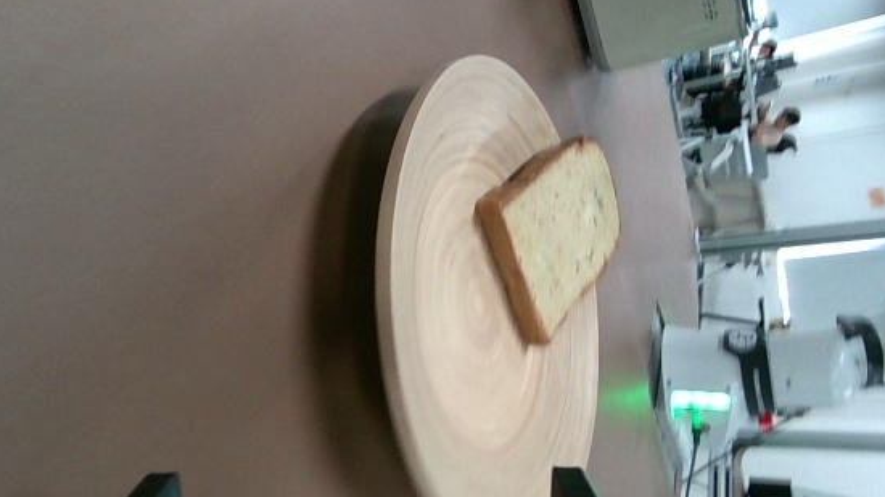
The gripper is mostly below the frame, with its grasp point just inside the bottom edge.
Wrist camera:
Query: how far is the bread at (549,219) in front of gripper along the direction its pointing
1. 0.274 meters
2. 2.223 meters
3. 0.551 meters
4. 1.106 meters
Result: 1
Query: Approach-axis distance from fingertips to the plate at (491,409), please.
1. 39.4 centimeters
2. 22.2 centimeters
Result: 2
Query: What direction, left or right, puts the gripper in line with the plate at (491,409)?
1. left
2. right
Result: 2
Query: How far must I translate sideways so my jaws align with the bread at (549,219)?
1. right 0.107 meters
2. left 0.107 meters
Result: 1
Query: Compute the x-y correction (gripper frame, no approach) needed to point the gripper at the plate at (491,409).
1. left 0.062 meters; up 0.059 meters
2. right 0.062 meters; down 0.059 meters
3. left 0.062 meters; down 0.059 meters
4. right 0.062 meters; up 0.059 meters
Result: 2
